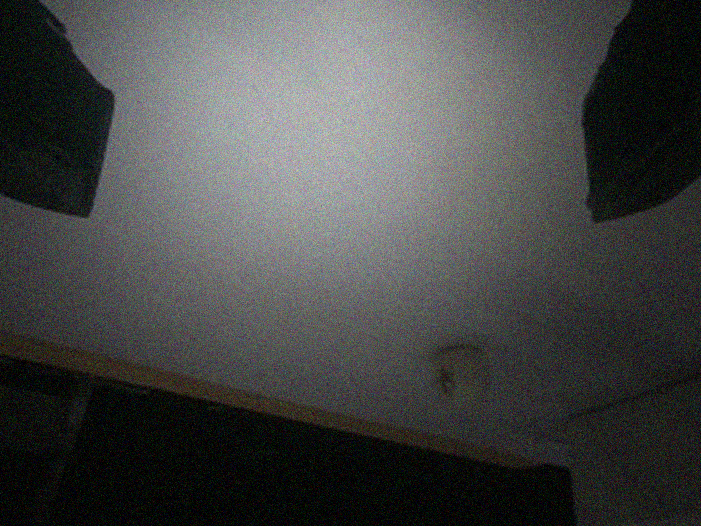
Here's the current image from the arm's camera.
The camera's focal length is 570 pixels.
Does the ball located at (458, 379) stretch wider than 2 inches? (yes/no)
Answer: no
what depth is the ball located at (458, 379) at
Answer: 14.5 inches
